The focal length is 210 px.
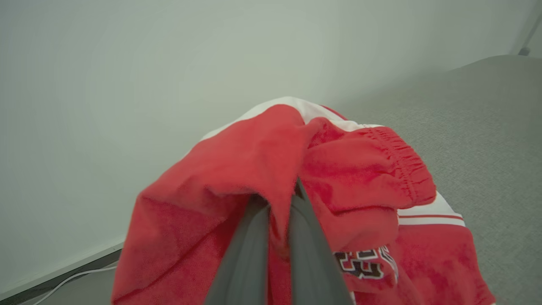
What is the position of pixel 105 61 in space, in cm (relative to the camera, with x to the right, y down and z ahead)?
(-25.3, -13.7, 30.8)

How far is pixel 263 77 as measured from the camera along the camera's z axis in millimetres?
439

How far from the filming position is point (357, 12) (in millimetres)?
423

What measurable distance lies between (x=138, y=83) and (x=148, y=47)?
0.064 metres

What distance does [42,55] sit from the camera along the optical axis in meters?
0.269

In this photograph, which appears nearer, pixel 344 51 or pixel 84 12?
pixel 84 12

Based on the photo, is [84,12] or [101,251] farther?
[101,251]

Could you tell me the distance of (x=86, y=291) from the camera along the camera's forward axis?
0.417 m

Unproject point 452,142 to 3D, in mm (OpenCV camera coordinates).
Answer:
(247, -12, 279)

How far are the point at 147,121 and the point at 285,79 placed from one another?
297 millimetres

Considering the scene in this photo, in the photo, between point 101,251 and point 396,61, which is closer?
point 101,251

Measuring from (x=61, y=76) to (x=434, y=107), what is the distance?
1.922 ft

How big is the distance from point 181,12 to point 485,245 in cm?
46.6

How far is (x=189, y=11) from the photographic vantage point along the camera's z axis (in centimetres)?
31.4

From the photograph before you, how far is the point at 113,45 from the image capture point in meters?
0.300

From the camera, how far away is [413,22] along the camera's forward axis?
19.48 inches

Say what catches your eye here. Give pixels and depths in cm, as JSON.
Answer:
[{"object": "seat", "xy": [487, 127], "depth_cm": 28.9}]

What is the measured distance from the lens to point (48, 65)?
0.911 ft
